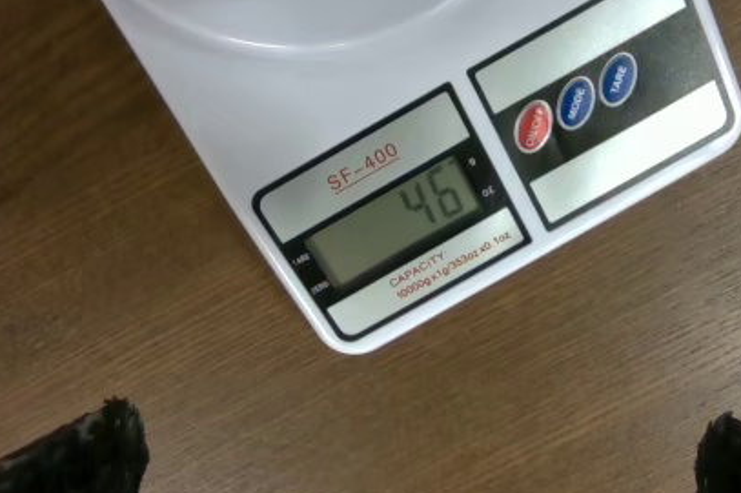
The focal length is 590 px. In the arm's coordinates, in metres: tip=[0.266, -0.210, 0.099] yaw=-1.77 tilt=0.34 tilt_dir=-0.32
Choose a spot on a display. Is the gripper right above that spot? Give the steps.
Display: pixel (416, 217)
Where the gripper would land: (418, 307)
Offset right in the image ≈ -0.001 m
Offset up in the image ≈ 0.029 m
Image right, in the arm's axes = (cos(yaw), sin(yaw)) = (cos(-1.77), sin(-1.77)) = (-0.198, -0.980)
Image up, in the arm's axes = (-sin(yaw), cos(yaw)) = (0.980, -0.198)
Move = offset right · image right + offset up · image up = -0.001 · (-0.198, -0.980) + 0.029 · (0.980, -0.198) = (0.029, -0.005) m
Target = tip + move = (0.266, -0.210) + (0.029, -0.005) = (0.295, -0.215) m
Distance to move = √(0.029² + (-0.005)²) = 0.029 m
Lined up (within 0.02 m)? 0.029 ≥ 0.02, so no
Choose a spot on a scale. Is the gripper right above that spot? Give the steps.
Scale: pixel (395, 164)
Where the gripper would land: (418, 307)
Offset right in the image ≈ -0.007 m
Offset up in the image ≈ 0.045 m
Image right, in the arm's axes = (cos(yaw), sin(yaw)) = (cos(-1.77), sin(-1.77)) = (-0.198, -0.980)
Image up, in the arm's axes = (-sin(yaw), cos(yaw)) = (0.980, -0.198)
Move = offset right · image right + offset up · image up = -0.007 · (-0.198, -0.980) + 0.045 · (0.980, -0.198) = (0.045, -0.002) m
Target = tip + move = (0.266, -0.210) + (0.045, -0.002) = (0.311, -0.212) m
Distance to move = √(0.045² + (-0.002)²) = 0.045 m
Lined up (within 0.02 m)? 0.045 ≥ 0.02, so no
